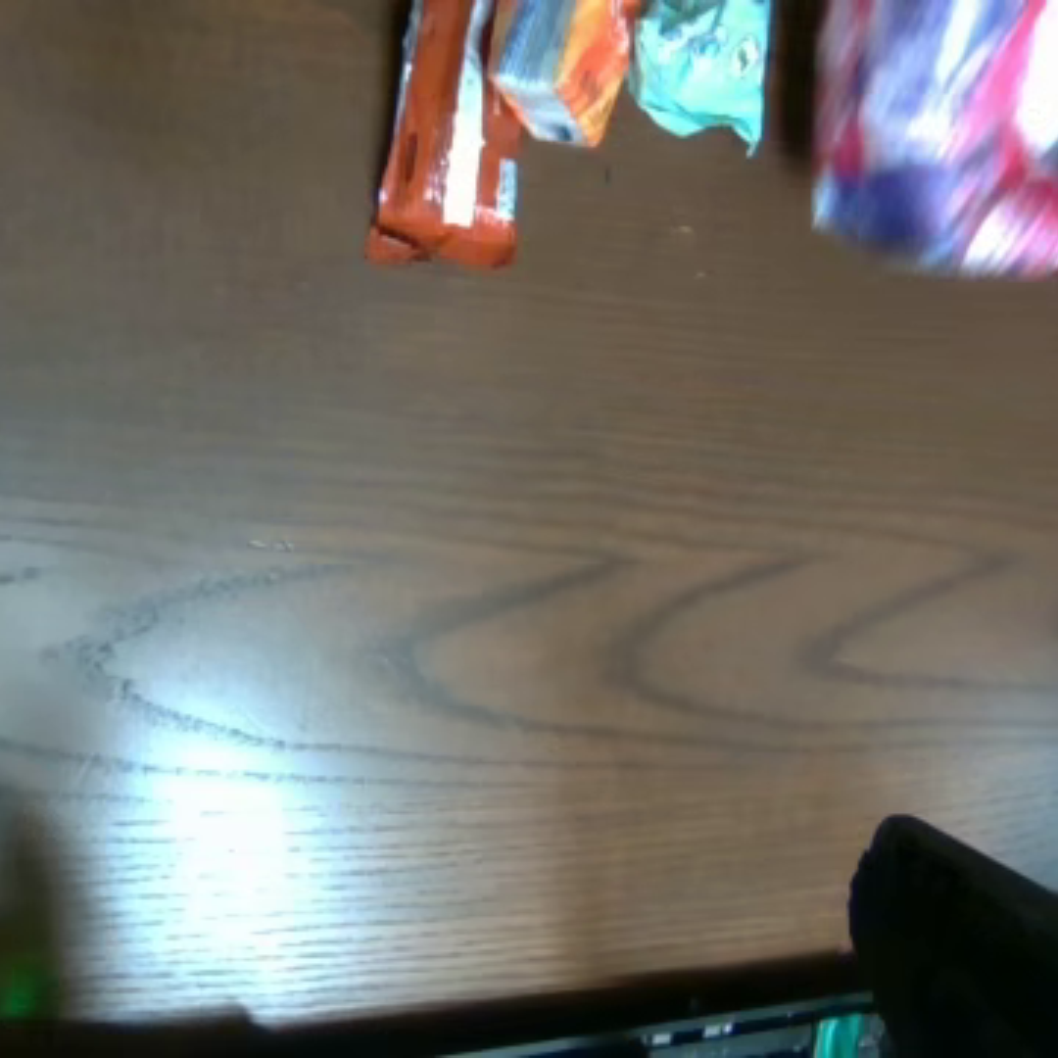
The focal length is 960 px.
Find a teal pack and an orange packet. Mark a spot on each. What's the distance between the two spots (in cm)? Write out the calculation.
Teal pack: at (697, 69), depth ≈ 30.0 cm
Orange packet: at (451, 177), depth ≈ 30.7 cm
Difference in the image plane ≈ 8.4 cm
Depth difference = 30.7 - 30.0 = 0.7 cm
Distance = √(difference in the image plane² + depth difference²) = √(8.4² + 0.7²) = 8.4 cm
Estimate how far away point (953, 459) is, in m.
0.41
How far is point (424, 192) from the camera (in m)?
0.31
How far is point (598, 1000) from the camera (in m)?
0.43
